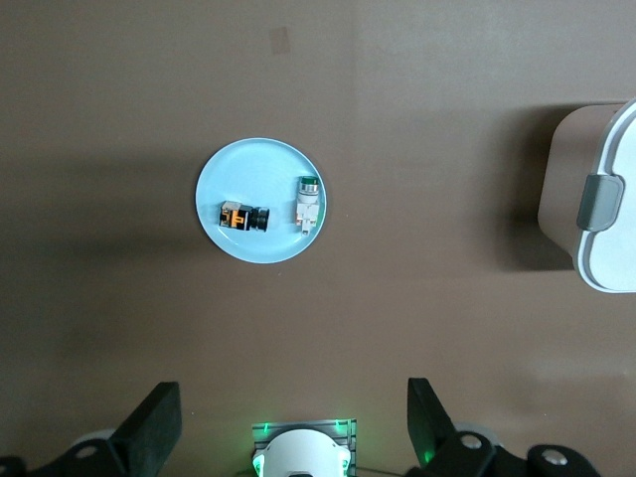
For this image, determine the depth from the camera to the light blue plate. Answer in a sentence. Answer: I'd say 0.548 metres.
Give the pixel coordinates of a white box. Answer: (608, 209)
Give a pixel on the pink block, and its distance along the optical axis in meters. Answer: I can't find the pink block in this picture.
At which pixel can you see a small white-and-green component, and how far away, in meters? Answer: (306, 204), 0.535 metres
